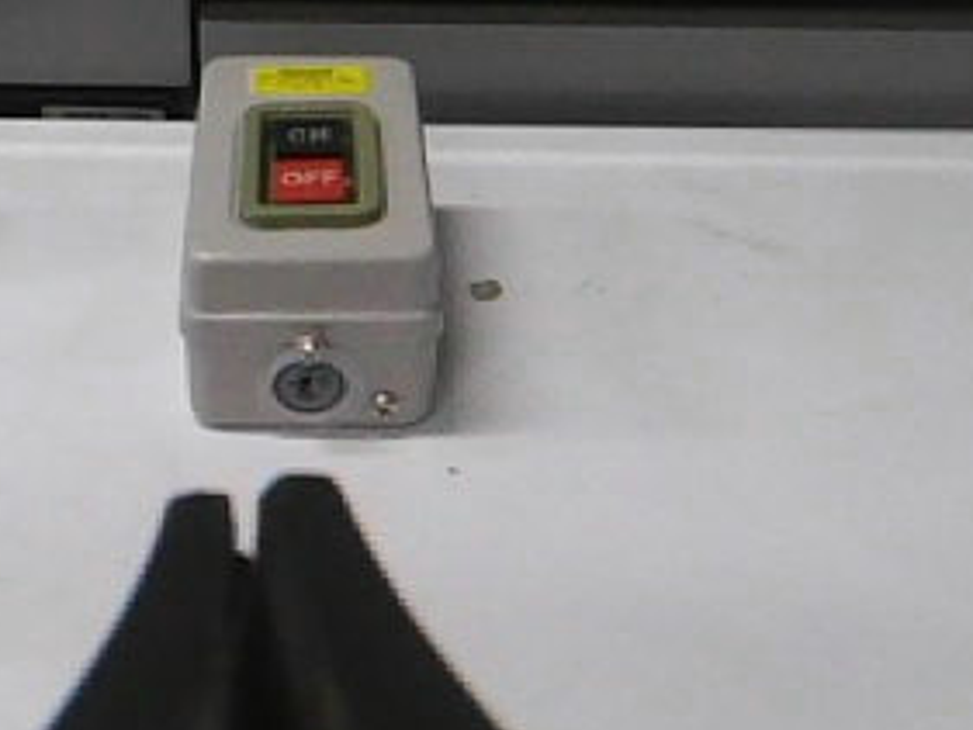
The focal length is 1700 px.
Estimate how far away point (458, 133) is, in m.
0.519
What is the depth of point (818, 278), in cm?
44.7
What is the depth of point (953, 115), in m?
0.518
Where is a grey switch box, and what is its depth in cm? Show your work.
Location: (306, 257)
Edge pixels: (185, 242), (434, 242)
Apparent size = 434 − 185 = 249 px
Real size ≈ 5.5 cm
Depth = focal length × real size ÷ apparent size = 1700 × 5.5 ÷ 249 = 37.6 cm
